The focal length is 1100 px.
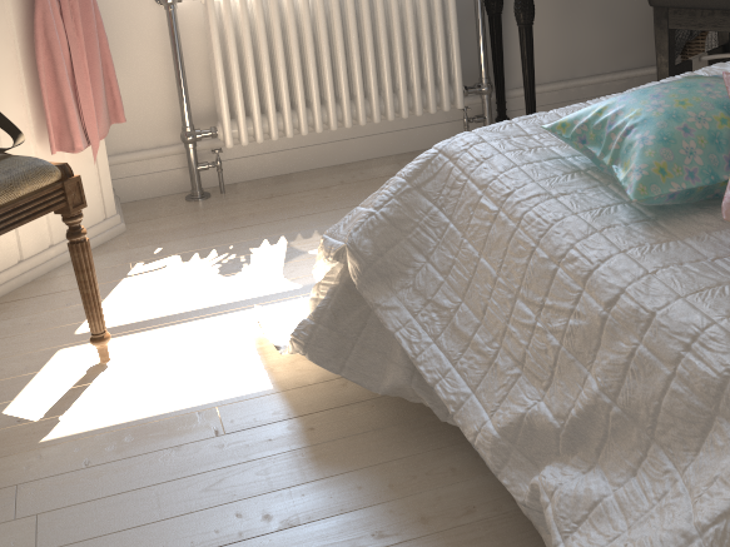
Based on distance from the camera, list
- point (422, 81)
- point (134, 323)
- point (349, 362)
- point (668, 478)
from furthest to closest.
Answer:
point (422, 81) > point (134, 323) > point (349, 362) > point (668, 478)

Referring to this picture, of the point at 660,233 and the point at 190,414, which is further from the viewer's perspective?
the point at 190,414

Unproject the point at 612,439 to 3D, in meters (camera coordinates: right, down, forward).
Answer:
(0.30, 0.20, 1.35)

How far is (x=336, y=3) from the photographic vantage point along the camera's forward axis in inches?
131

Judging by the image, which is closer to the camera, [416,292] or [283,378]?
[416,292]

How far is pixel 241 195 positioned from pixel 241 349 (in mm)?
1087

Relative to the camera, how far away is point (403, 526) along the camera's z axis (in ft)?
5.98

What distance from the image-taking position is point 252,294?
2742 millimetres

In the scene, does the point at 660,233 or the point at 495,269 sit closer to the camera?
the point at 660,233

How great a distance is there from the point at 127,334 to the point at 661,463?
1.62 m

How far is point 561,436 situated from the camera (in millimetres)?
1437

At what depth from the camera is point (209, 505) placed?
194cm

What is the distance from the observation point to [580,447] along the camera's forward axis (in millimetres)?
1414

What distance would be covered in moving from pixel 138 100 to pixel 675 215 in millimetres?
2259

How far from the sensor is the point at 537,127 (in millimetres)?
2018

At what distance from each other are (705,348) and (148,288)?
1872 mm

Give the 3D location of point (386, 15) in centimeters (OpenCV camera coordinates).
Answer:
(7, -82, 347)

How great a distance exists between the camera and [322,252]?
226 centimetres

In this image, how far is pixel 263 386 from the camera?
2.30 m

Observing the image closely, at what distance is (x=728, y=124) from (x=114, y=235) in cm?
208

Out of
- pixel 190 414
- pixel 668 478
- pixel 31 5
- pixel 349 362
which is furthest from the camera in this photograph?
pixel 31 5

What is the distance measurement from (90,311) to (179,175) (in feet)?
3.85

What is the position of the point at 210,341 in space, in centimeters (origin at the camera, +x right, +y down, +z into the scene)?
(-34, 15, 253)
